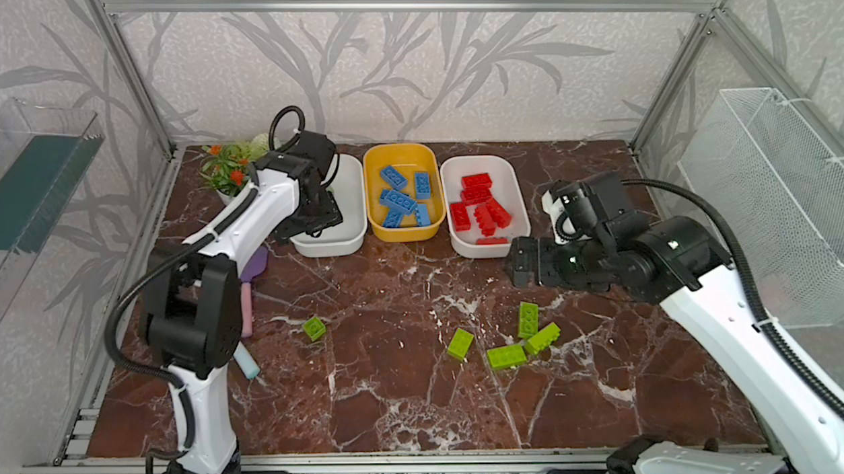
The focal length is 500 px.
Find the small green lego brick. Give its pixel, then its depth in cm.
(462, 341), 90.1 cm
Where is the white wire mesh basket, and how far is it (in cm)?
(842, 261), 59.8 cm
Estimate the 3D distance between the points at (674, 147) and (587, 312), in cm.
48.6
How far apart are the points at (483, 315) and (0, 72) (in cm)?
89.5
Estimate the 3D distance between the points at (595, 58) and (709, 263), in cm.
73.8
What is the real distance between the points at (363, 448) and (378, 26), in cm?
79.3
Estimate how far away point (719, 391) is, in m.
0.860
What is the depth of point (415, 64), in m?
1.099
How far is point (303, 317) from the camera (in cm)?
93.7
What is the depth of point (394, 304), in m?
0.963
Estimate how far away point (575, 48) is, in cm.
107.1
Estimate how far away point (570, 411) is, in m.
0.835
